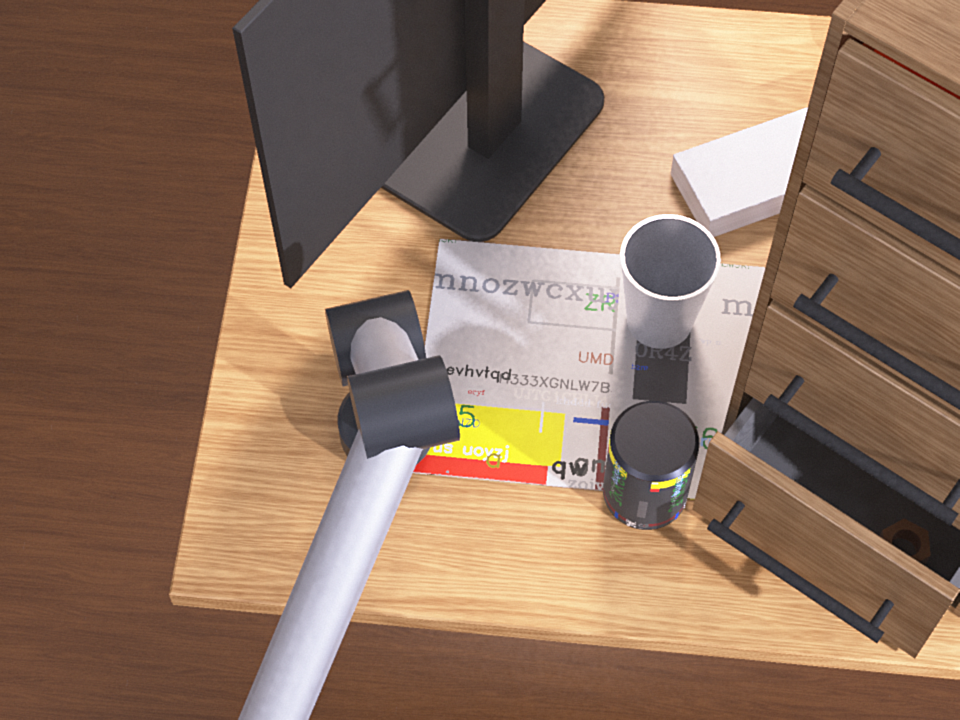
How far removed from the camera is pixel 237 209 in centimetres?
281.4

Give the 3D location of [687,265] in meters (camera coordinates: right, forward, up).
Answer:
(0.187, 1.610, 0.085)

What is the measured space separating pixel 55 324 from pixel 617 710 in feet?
3.37

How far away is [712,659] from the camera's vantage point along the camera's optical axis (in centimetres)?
246.5

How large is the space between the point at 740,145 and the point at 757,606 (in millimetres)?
451

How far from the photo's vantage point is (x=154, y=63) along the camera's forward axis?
2.95 m

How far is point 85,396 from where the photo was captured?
2660 mm

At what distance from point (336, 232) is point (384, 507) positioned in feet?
1.19

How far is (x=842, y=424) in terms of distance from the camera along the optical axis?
136.8cm

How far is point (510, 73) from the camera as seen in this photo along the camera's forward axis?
5.409 feet

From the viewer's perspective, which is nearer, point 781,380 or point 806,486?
point 781,380

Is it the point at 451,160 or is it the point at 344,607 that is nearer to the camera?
the point at 344,607

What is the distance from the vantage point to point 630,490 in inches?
58.39

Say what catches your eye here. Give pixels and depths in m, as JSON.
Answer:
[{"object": "cup", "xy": [667, 271], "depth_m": 1.629}]

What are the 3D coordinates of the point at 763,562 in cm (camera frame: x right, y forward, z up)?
(22.9, 144.5, -16.4)

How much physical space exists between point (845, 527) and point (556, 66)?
0.61 metres

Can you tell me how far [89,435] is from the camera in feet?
8.63
